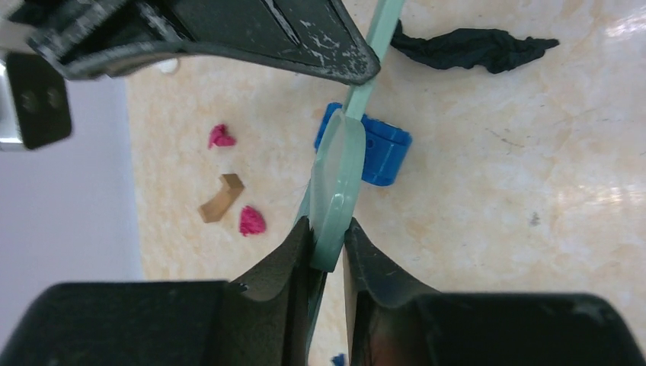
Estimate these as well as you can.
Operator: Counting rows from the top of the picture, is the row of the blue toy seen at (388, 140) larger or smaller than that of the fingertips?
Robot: Smaller.
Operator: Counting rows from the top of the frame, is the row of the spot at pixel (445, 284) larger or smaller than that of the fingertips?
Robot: Larger.
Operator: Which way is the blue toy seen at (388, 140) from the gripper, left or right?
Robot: right
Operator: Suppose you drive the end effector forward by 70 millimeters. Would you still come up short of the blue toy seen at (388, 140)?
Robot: Yes.
